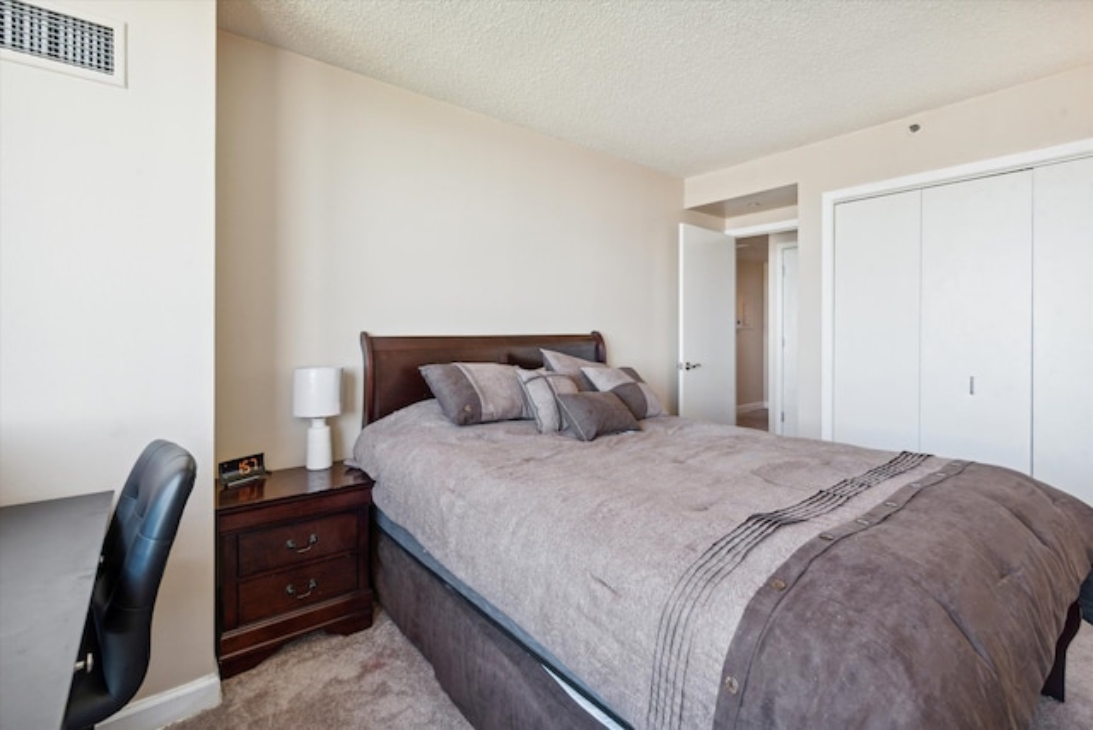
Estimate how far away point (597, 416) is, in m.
2.42
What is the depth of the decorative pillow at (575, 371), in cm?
297.1
